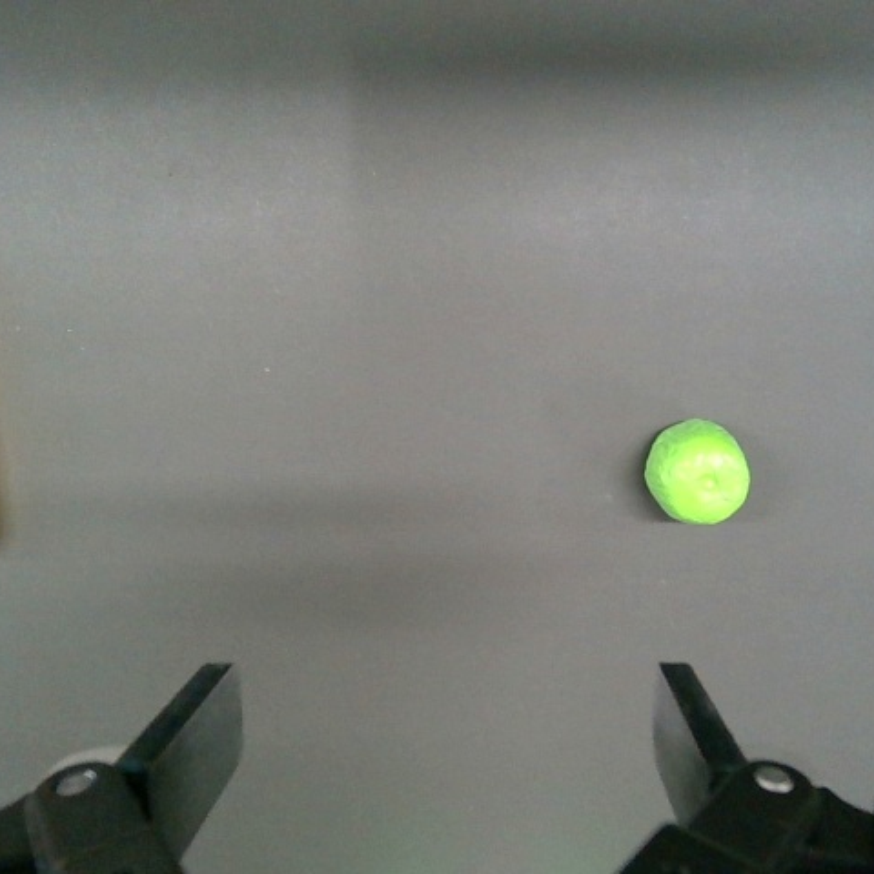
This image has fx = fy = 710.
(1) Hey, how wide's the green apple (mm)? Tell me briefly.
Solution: 72 millimeters, roughly.
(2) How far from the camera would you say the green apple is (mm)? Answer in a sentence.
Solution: The green apple sits about 496 millimeters away.
